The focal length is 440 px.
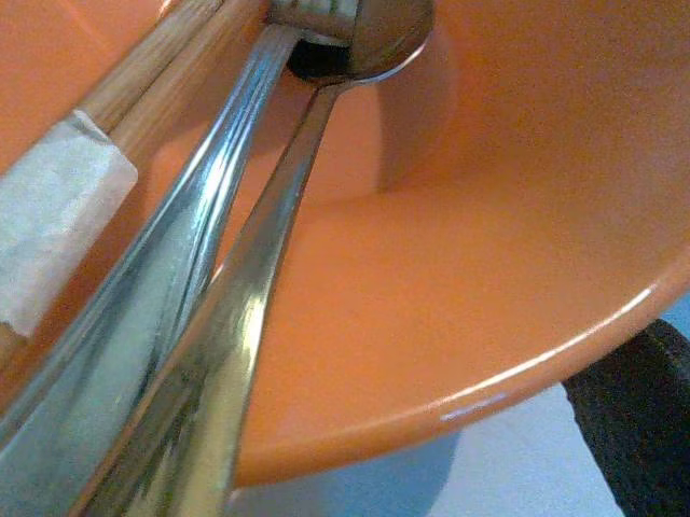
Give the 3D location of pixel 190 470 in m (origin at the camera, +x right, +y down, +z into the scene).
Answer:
(-0.022, 0.029, 0.060)

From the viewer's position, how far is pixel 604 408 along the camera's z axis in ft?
0.23

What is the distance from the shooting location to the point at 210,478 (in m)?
0.06

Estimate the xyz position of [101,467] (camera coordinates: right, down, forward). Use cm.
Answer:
(-3.3, 2.8, 5.7)

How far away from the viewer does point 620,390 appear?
67 millimetres

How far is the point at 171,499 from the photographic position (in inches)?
2.30

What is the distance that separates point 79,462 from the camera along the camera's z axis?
62 mm

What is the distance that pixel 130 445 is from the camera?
5.9cm

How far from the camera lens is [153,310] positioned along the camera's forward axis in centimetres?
6.5

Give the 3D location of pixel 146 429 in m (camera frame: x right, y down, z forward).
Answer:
(-0.028, 0.024, 0.060)

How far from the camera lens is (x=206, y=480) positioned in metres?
0.06

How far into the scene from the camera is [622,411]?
7.0cm
